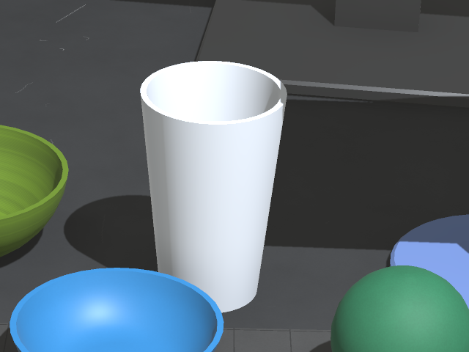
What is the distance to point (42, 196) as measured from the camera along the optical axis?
1043mm

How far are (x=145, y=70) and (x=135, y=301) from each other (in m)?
0.303

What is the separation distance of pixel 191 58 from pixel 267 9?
0.078 meters

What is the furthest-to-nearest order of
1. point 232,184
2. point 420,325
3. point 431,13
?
point 431,13 > point 232,184 > point 420,325

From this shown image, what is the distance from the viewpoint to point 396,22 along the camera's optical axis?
1.272m

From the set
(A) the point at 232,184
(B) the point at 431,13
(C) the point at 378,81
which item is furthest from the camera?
(B) the point at 431,13

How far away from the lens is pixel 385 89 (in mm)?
1197

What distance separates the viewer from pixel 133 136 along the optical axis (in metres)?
1.152

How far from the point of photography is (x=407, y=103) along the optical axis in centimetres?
120.0

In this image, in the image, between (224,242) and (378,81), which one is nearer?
(224,242)

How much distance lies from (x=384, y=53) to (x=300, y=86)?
0.072 meters

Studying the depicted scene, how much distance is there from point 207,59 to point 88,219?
0.663 ft

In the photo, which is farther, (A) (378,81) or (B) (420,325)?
(A) (378,81)

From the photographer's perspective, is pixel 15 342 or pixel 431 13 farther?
pixel 431 13

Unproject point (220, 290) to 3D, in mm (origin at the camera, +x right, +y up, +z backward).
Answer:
(-7, -57, -973)

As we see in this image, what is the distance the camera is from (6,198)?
1060 mm

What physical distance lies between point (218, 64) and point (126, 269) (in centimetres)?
11.3

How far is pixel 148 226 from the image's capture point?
3.466 feet

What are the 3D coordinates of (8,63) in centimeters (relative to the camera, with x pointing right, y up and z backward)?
(-14.3, 7.1, -123.7)

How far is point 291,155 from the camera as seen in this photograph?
1.136m

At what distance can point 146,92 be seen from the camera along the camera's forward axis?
0.952 metres

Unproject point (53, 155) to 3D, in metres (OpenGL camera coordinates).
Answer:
(-0.097, 0.011, -1.042)

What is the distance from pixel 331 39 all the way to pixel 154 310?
0.356m
